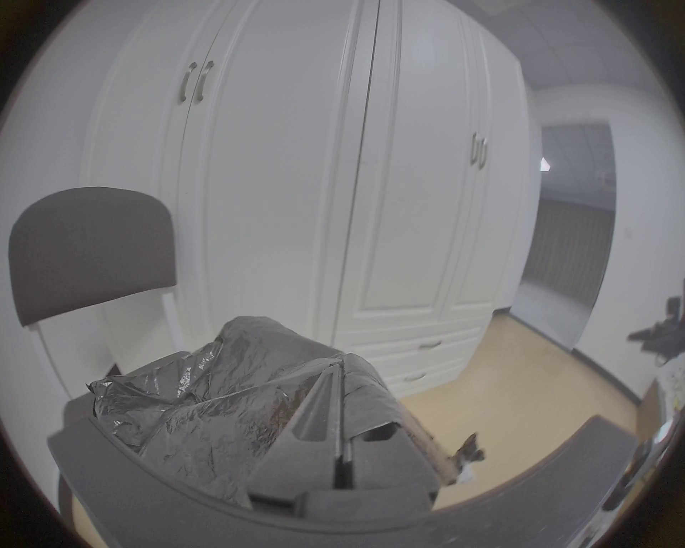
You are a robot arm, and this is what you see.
What's the distance from my viewpoint to pixel [289, 249]? In centimeters, please. Use a full sentence.
Answer: From the viewpoint of this photo, pixel [289, 249] is 40.9 centimetres away.
From the viewpoint of this shot, is pixel [381, 321] under 40 centimetres away?
Answer: nope
How much further from the camera does pixel [492, 348] appear to be than pixel [489, 362]? In centimeters, please. Use a full sentence.
Answer: The depth offset of pixel [492, 348] relative to pixel [489, 362] is 16.3 centimetres.
Can you tell how far pixel [367, 239] is from the camera? In centimeters, please. Use a full sentence.
Answer: Relative to the camera, pixel [367, 239] sits at a depth of 45.1 centimetres.
Give the depth of pixel [293, 190] relative to the camera. In centimeters, please. Tell me briefly.
Answer: The picture puts pixel [293, 190] at a depth of 36.8 centimetres.
What is the distance between the camera and pixel [213, 126]? In centimeters, please. Tell me briefly.
Answer: The depth of pixel [213, 126] is 27.3 centimetres.
Find the distance between pixel [381, 321] and pixel [293, 190]. In centimeters, please. Tell me briefly.
Answer: Going straight from pixel [381, 321] to pixel [293, 190] covers 43.4 centimetres.
